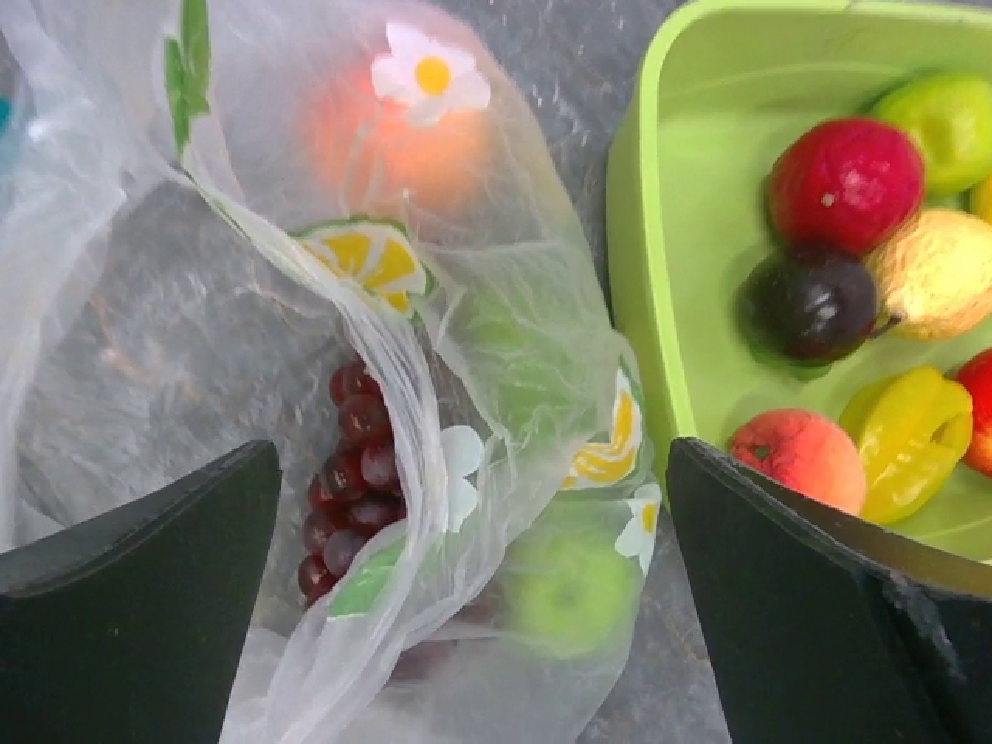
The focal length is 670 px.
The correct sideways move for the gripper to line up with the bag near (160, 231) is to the left.
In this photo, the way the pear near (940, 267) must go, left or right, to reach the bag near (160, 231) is left.
